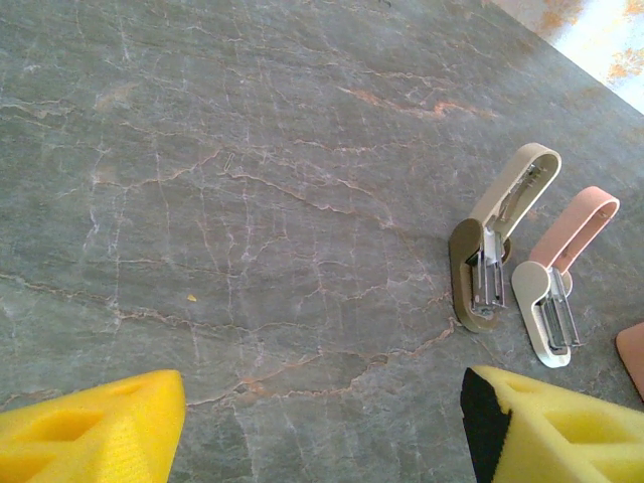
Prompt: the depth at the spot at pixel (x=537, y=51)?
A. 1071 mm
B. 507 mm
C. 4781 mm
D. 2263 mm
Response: B. 507 mm

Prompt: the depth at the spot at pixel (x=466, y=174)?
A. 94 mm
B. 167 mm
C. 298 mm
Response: C. 298 mm

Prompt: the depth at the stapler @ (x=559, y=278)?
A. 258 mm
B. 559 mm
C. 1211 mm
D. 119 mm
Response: A. 258 mm

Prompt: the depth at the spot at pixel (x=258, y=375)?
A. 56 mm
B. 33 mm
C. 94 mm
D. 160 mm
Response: D. 160 mm

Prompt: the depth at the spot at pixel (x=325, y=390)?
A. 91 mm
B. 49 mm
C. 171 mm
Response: C. 171 mm

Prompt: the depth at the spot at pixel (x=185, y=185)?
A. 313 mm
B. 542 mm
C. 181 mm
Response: C. 181 mm

